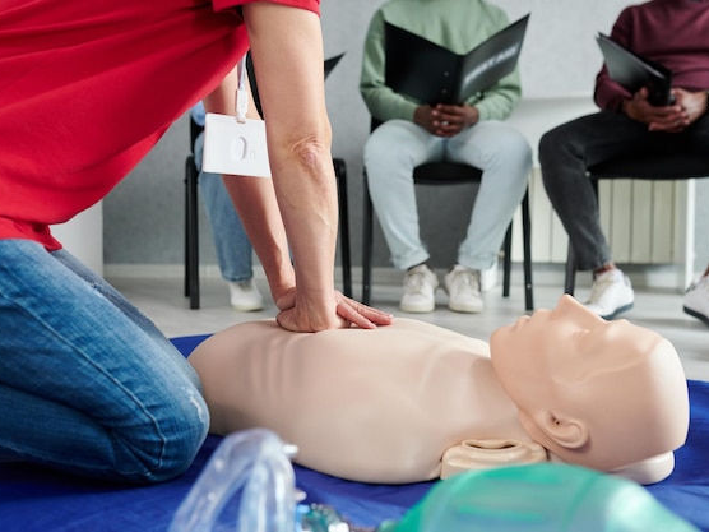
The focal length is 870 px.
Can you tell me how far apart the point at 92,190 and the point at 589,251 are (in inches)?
76.8

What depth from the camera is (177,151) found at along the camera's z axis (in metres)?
4.09

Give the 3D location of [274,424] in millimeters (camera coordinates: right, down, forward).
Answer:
(-100, 199, 1091)

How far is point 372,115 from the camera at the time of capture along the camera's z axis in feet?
10.3

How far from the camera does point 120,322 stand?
3.28 feet

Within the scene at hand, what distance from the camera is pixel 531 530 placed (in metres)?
0.48

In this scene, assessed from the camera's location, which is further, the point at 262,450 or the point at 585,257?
the point at 585,257

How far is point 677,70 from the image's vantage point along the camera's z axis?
2.86 meters

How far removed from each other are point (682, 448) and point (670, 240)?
276 centimetres

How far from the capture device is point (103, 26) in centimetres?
101

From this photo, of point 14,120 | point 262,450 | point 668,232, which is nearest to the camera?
point 262,450

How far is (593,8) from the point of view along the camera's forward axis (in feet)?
12.5

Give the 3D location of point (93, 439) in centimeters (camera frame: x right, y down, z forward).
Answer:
(-30, 20, 100)

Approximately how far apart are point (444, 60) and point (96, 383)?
184 cm

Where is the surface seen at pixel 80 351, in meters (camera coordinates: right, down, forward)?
(-0.30, 0.09, 0.95)

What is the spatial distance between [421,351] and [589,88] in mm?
3029

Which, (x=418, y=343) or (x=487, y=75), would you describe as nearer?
(x=418, y=343)

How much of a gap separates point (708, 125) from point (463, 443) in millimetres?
1917

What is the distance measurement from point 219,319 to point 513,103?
1.33 metres

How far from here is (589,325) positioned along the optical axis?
101cm

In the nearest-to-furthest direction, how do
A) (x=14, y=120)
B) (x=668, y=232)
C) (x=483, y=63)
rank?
(x=14, y=120) < (x=483, y=63) < (x=668, y=232)

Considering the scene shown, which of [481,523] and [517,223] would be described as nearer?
[481,523]

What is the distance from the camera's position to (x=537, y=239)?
3.88 meters
